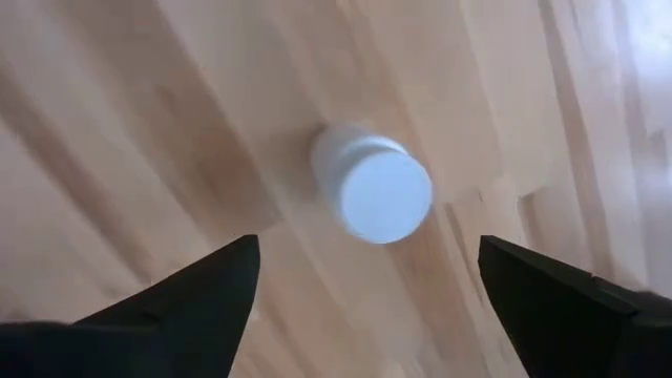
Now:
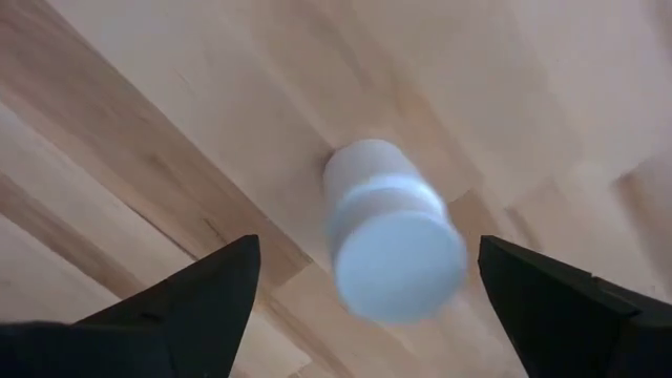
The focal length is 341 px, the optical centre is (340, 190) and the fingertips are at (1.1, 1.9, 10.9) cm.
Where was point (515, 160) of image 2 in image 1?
[457, 165]
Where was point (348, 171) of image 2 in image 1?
[342, 135]
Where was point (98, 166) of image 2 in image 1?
[114, 89]
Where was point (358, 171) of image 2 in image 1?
[354, 134]
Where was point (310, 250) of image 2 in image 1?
[286, 208]
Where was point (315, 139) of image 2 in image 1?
[311, 111]
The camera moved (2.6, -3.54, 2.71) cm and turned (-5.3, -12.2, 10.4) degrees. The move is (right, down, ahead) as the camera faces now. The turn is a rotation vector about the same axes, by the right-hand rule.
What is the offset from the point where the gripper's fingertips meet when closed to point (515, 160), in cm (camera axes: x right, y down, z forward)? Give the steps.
Same point in image 1: (457, 165)
Lens distortion: small
Without the rotation = (457, 165) rotated by (5.3, 12.2, -10.4) degrees = (538, 98)
Parallax in y = 98 − 160 = -62 px
Pixels from centre = 98 − 190 = -92 px
Depth = (focal length × move down − pixels from centre × move ahead) / parallax = (341 × (-3.54) − (-92) × 2.71) / (-62) = (-1207.14 − (-249.32)) / (-62) = -957.82 / (-62) = 15.4 cm
Right of the camera = (x − centre x) × depth / focal length = (515 − 340) × 15.4 / 341 = 7.9 cm
Down from the camera = (y − centre y) × depth / focal length = (160 − 190) × 15.4 / 341 = -1.4 cm
Offset = (right, down, depth) − fingertips = (7.9, -1.4, 15.4) − (1.1, 1.9, 10.9) = (6.8, -3.3, 4.5) cm
Would the fingertips close on that exact spot? no
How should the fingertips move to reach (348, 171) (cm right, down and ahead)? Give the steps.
Same point in image 1: (342, 135)
Lens distortion: small
Without the rotation = (342, 135) rotated by (5.3, 12.2, -10.4) degrees = (403, 94)
Parallax in y = 94 − 171 = -77 px
Pixels from centre = 94 − 190 = -96 px
Depth = (focal length × move down − pixels from centre × move ahead) / parallax = (341 × (-3.54) − (-96) × 2.71) / (-77) = (-1207.14 − (-260.16)) / (-77) = -946.98 / (-77) = 12.3 cm
Right of the camera = (x − centre x) × depth / focal length = (348 − 340) × 12.3 / 341 = 0.3 cm
Down from the camera = (y − centre y) × depth / focal length = (171 − 190) × 12.3 / 341 = -0.7 cm
Offset = (right, down, depth) − fingertips = (0.3, -0.7, 12.3) − (1.1, 1.9, 10.9) = (-0.8, -2.6, 1.4) cm
Would the fingertips close on that exact spot? no
